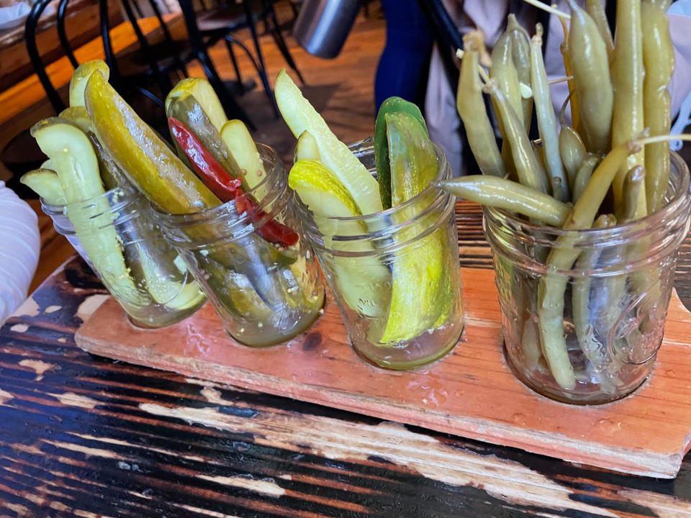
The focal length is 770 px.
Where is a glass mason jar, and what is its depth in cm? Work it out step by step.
Position in the image: (394, 273)
Edge pixels: (363, 141), (417, 365)
Size in the image = sqrt((417 - 363)^2 + (365 - 141)^2) = 230 px
Actual size ≈ 9.8 cm
Distance = focal length * actual size / size in the image = 770 * 9.8 / 230 = 32.8 cm
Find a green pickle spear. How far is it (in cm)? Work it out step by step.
Position in the image: (175, 184)
Edge pixels: (85, 91), (283, 305)
Size in the image = sqrt((283 - 85)^2 + (305 - 91)^2) = 292 px
Actual size ≈ 12.7 cm
Distance = focal length * actual size / size in the image = 770 * 12.7 / 292 = 33.5 cm
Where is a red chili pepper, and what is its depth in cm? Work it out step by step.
Position in the image: (227, 185)
Edge pixels: (168, 119), (287, 245)
Size in the image = sqrt((287 - 168)^2 + (245 - 119)^2) = 173 px
Actual size ≈ 7.7 cm
Distance = focal length * actual size / size in the image = 770 * 7.7 / 173 = 34.3 cm
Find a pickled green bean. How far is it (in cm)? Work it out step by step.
Position in the image: (566, 262)
Edge pixels: (555, 379), (617, 146)
Size in the image = sqrt((617 - 555)^2 + (379 - 146)^2) = 241 px
Actual size ≈ 8.8 cm
Distance = focal length * actual size / size in the image = 770 * 8.8 / 241 = 28.1 cm
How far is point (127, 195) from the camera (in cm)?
39.2
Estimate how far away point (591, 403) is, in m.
0.318
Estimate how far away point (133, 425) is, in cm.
38.1
